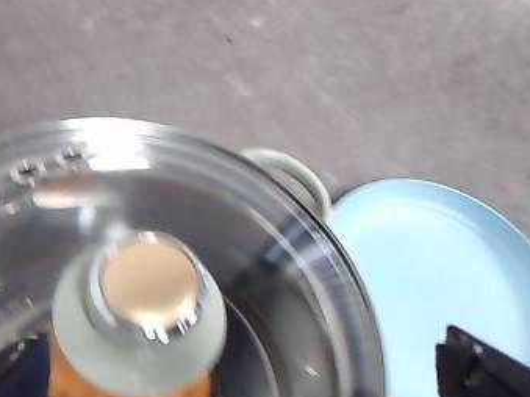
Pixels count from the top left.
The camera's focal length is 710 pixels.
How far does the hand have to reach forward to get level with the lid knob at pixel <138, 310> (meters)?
0.13 metres
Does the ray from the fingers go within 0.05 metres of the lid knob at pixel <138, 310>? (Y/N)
N
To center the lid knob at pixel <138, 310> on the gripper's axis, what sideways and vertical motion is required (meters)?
left: 0.04 metres, down: 0.06 metres
